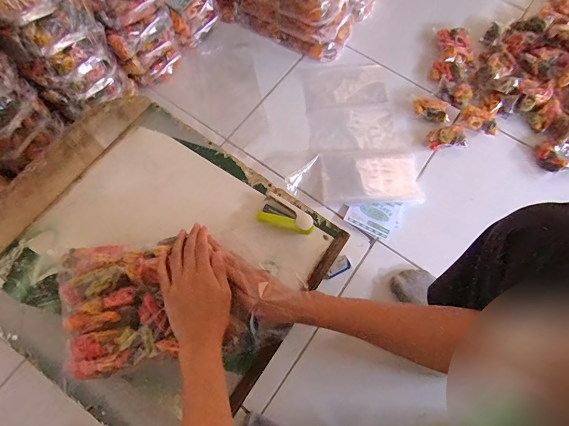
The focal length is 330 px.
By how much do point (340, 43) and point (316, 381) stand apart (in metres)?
0.76

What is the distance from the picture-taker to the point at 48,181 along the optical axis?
47.0cm

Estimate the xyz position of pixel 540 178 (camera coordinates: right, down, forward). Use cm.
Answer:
(56.9, -7.8, 73.1)

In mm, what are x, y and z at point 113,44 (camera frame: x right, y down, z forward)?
(-339, -335, 655)

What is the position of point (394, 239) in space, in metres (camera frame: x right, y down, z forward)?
(0.227, 0.055, 0.677)

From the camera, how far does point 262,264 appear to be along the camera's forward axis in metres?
0.49

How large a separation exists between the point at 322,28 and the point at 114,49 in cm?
44.5

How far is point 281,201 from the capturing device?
0.51 m

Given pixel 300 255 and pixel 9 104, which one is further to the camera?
pixel 9 104

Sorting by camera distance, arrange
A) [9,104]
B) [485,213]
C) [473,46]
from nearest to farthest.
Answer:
[9,104] → [485,213] → [473,46]

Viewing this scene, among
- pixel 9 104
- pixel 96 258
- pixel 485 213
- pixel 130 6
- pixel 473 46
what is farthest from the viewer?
pixel 473 46

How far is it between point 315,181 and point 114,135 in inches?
15.36

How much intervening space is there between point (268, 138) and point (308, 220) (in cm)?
33.0

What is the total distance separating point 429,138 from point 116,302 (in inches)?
27.23

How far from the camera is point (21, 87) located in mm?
569

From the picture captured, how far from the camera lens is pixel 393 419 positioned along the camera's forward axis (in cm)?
57.7

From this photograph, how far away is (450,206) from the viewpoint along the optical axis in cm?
71.7

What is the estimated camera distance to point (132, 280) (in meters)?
0.43

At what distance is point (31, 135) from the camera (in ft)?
2.04

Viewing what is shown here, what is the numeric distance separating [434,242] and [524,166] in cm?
28.7

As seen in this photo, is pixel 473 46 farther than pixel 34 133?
Yes

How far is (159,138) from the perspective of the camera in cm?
54.0

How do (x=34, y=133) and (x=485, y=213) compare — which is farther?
(x=485, y=213)
